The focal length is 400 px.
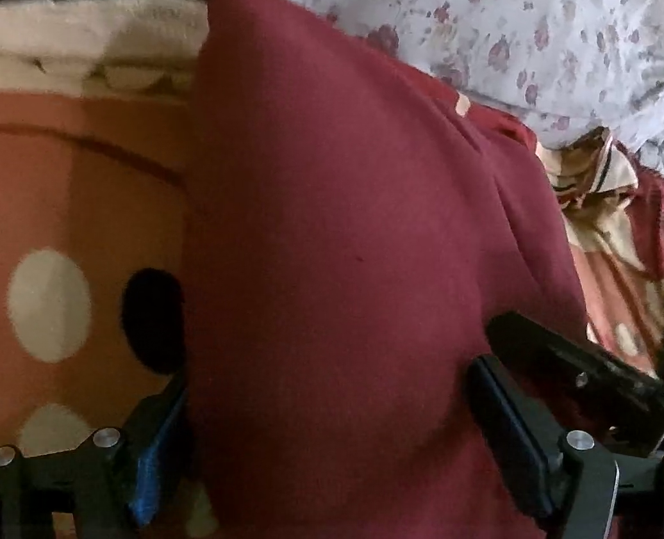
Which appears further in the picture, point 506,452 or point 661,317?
point 661,317

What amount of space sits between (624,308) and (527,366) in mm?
371

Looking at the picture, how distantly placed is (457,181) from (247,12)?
3.96 inches

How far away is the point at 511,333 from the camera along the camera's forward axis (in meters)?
0.128

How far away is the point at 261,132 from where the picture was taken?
101 millimetres

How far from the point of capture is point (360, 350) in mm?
90

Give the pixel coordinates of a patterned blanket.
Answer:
[1,203]

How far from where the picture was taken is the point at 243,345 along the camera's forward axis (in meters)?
0.085

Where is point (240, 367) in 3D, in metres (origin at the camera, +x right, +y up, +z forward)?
(-0.020, -0.021, 0.083)

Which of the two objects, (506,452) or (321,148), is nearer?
(506,452)

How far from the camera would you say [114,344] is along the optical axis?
108 millimetres

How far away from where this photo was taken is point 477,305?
0.127 meters

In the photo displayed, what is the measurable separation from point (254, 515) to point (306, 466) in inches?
0.70

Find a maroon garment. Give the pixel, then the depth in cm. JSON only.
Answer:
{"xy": [347, 241], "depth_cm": 9.8}

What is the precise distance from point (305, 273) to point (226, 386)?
3.2 cm

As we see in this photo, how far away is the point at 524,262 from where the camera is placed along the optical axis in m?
0.154

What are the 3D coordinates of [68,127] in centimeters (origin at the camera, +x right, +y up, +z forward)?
(-10.7, 5.6, 12.6)

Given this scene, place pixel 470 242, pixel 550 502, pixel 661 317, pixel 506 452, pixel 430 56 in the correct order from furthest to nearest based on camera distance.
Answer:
1. pixel 661 317
2. pixel 430 56
3. pixel 470 242
4. pixel 506 452
5. pixel 550 502

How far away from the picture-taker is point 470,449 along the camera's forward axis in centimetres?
9.9
